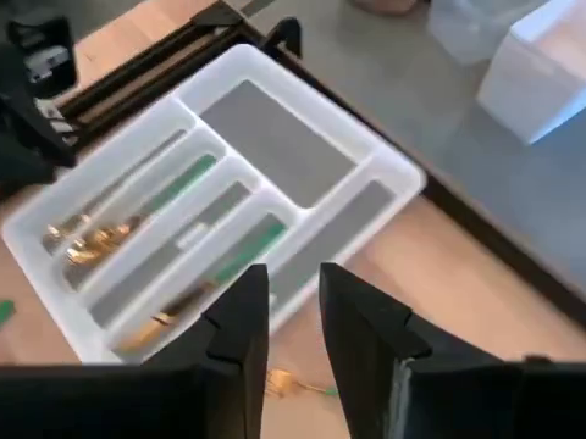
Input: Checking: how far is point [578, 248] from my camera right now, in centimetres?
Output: Somewhere near 135.0 cm.
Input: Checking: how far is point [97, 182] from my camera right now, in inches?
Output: About 18.2 in from the camera.
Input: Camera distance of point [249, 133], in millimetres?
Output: Somewhere near 518 mm.
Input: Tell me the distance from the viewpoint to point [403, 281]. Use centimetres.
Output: It's about 44.4 cm away.
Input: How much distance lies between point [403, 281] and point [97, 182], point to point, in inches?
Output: Around 14.6 in.
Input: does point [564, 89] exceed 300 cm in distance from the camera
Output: No.
